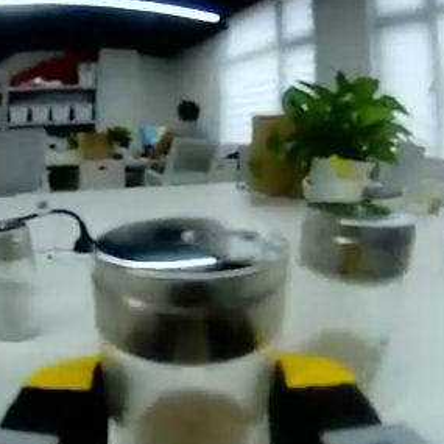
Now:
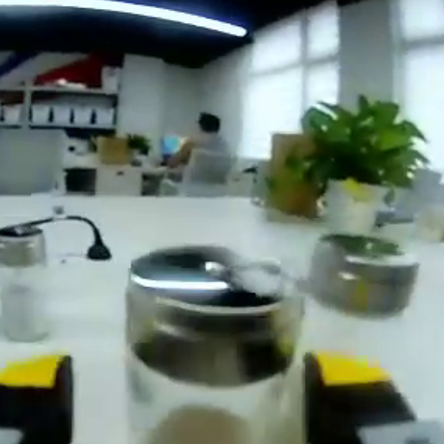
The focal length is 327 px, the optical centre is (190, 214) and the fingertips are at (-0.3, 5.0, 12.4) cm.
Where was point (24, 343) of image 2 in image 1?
[16, 342]
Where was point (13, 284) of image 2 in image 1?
out of view
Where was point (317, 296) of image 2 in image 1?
[308, 264]
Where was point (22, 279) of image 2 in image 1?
[8, 275]
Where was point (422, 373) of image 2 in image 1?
[420, 343]
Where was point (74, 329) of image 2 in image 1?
[65, 324]
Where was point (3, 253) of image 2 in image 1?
out of view
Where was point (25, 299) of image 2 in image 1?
[13, 297]
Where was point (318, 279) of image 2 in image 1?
[309, 246]
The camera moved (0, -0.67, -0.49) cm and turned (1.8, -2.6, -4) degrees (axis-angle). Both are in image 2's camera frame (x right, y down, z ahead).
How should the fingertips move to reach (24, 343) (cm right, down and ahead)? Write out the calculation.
In image 1: (16, 342)
Lens distortion: too large to triangulate
Estimated depth ≈ 23.1 cm
Right of the camera ≈ -13.8 cm
Down from the camera ≈ 10.7 cm
Offset = (right, down, depth) − fingertips = (-13.8, 10.7, 23.1) − (-0.3, 5.0, 12.4) = (-13.5, 5.7, 10.7) cm
Between the fingers? no
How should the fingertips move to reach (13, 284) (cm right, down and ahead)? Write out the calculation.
In image 1: out of view, so can't triangulate
Estimated depth ≈ 22.2 cm
Right of the camera ≈ -13.7 cm
Down from the camera ≈ 5.4 cm
Offset = (right, down, depth) − fingertips = (-13.7, 5.4, 22.2) − (-0.3, 5.0, 12.4) = (-13.4, 0.4, 9.8) cm
Between the fingers? no
